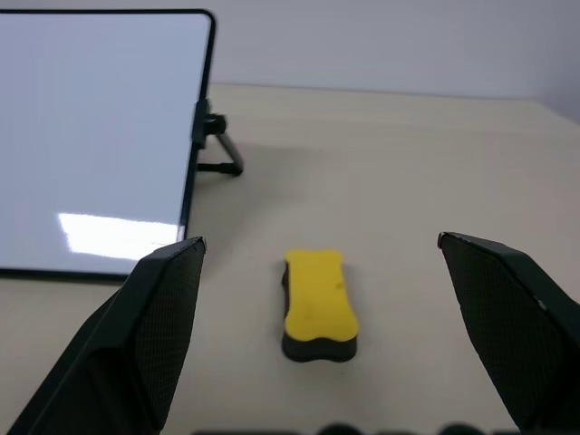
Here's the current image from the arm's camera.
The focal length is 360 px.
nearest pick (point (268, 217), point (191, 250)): point (191, 250)
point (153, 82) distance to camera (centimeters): 26.6
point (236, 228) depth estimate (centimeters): 29.1
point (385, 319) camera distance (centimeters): 22.0
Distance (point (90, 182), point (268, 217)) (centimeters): 13.7
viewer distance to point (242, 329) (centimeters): 21.5
